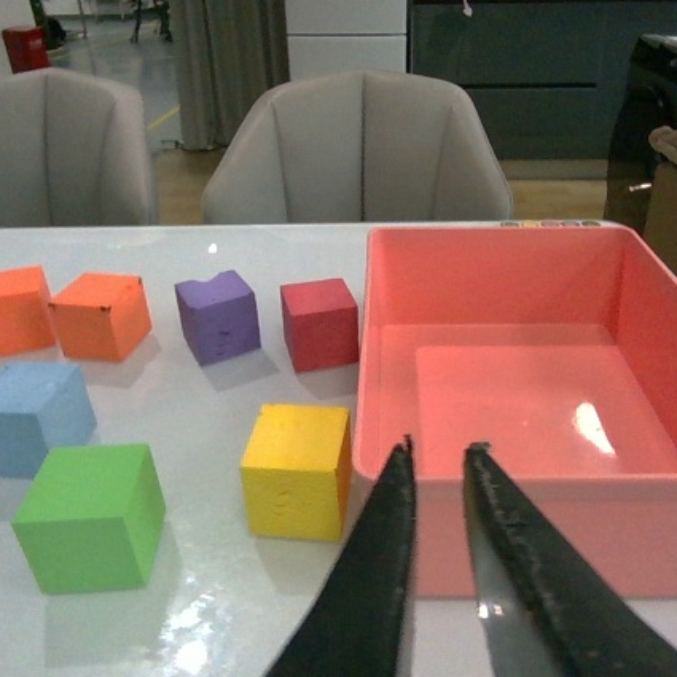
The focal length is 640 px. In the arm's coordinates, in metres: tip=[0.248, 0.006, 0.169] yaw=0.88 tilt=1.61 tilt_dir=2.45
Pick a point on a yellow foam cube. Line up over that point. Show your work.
Yellow foam cube: pixel (298, 462)
Spot straight below the gripper: below the image
Error right in the image ≈ -0.052 m
Error up in the image ≈ 0.220 m
Image right, in the arm's axes = (cos(yaw), sin(yaw)) = (cos(0.88), sin(0.88)) = (0.637, 0.771)
Image up, in the arm's axes = (-sin(yaw), cos(yaw)) = (-0.771, 0.637)
Move = error right · image right + error up · image up = -0.052 · (0.637, 0.771) + 0.220 · (-0.771, 0.637) = (-0.203, 0.100) m
New position = tip + move = (0.248, 0.006) + (-0.203, 0.100) = (0.045, 0.106) m
Length of the move = √((-0.203)² + 0.100²) = 0.226 m
Already lined up (within 0.02 m)? 0.226 ≥ 0.02, so no
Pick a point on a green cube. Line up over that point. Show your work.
Green cube: pixel (90, 518)
Spot straight below the gripper: below the image
Error right in the image ≈ -0.165 m
Error up in the image ≈ 0.179 m
Image right, in the arm's axes = (cos(yaw), sin(yaw)) = (cos(0.88), sin(0.88)) = (0.637, 0.771)
Image up, in the arm's axes = (-sin(yaw), cos(yaw)) = (-0.771, 0.637)
Move = error right · image right + error up · image up = -0.165 · (0.637, 0.771) + 0.179 · (-0.771, 0.637) = (-0.243, -0.013) m
New position = tip + move = (0.248, 0.006) + (-0.243, -0.013) = (0.005, -0.007) m
Length of the move = √((-0.243)² + (-0.013)²) = 0.243 m
Already lined up (within 0.02 m)? 0.243 ≥ 0.02, so no
